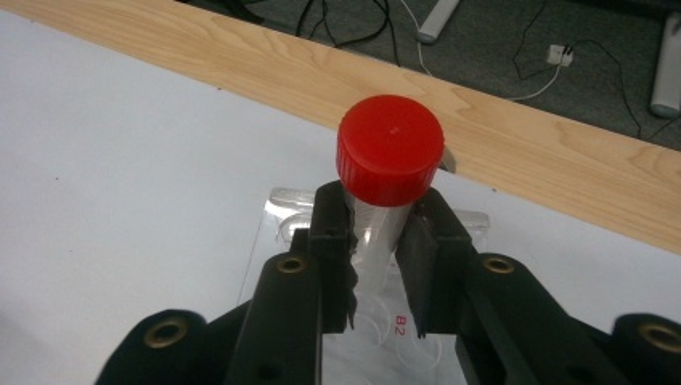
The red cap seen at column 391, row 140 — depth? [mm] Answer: 56 mm from the camera.
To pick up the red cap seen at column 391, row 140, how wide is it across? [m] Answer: 0.017 m or so.
